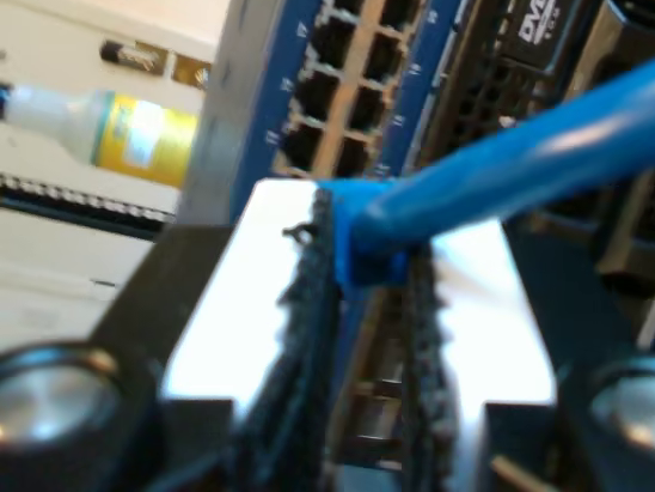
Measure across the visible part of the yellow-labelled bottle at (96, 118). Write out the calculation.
Actual span ≈ 6.6 cm
Endpoints: (85, 161), (104, 91)
Apparent span = √((104 − 85)² + (161 − 91)²) = 73 px
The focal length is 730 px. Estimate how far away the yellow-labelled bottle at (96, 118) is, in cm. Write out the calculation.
Distance = focal length × actual span / apparent span = 730 × 6.6 / 73 = 66.0 cm
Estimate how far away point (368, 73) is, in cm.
19.5
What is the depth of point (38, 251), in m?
2.984
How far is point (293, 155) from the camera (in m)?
0.197
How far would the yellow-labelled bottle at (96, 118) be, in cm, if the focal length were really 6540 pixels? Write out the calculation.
Distance = focal length × actual span / apparent span = 6540 × 6.6 / 73 = 591.3 cm
